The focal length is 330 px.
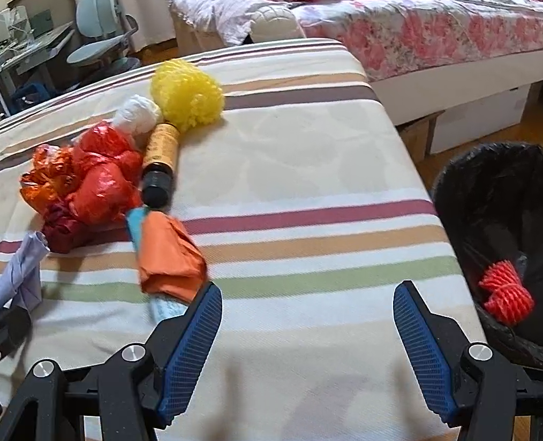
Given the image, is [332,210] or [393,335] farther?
[332,210]

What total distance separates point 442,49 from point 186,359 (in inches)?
38.25

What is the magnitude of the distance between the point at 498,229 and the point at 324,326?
13.29 inches

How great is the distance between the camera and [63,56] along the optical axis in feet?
6.804

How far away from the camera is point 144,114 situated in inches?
8.69

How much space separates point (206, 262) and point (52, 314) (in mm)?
104

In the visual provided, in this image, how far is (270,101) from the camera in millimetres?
277

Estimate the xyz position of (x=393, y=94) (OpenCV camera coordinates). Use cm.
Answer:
(32.3, -34.0, 80.1)

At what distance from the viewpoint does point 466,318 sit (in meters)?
0.134

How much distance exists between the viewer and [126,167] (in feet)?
0.684

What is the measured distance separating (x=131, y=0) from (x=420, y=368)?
9.900ft

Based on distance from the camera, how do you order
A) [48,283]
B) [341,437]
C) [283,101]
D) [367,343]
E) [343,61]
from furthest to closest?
[343,61], [283,101], [48,283], [367,343], [341,437]

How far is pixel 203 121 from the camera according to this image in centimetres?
25.2

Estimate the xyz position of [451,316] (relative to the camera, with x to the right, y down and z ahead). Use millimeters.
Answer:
(84, 47, 135)

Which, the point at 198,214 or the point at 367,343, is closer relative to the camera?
the point at 367,343

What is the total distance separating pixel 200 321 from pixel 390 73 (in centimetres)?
83.1

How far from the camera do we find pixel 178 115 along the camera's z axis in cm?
23.6

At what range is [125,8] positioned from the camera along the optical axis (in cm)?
215.2

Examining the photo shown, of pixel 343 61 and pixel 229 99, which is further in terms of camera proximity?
pixel 343 61

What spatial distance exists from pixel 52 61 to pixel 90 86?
2493 millimetres

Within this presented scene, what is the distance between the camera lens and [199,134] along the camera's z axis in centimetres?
25.5

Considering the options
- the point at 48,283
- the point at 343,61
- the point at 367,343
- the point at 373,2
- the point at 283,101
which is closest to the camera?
the point at 367,343

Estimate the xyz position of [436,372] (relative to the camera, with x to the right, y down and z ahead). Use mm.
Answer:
(40, 39, 69)
